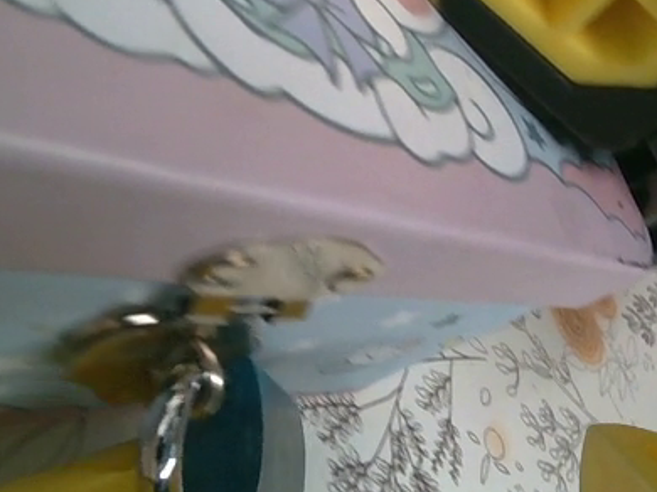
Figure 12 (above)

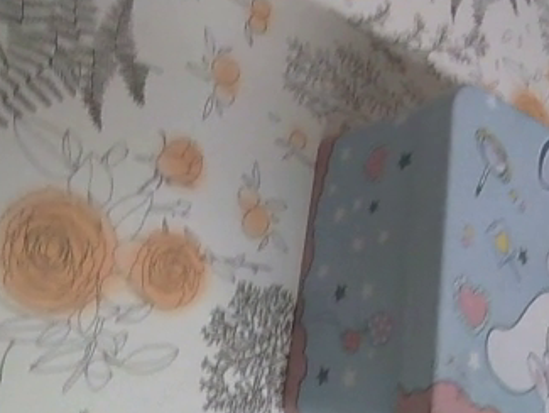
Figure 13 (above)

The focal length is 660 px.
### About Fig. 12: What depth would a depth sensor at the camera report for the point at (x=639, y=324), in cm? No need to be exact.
That's 31cm.

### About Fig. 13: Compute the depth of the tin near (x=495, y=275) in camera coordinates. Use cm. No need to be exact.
About 22cm from the camera.

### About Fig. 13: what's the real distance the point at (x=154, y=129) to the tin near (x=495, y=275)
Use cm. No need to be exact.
13cm or so.

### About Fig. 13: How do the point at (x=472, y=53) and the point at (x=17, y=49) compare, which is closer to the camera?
That would be the point at (x=17, y=49).

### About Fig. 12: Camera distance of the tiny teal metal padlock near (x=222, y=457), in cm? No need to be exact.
The tiny teal metal padlock near (x=222, y=457) sits about 9cm away.

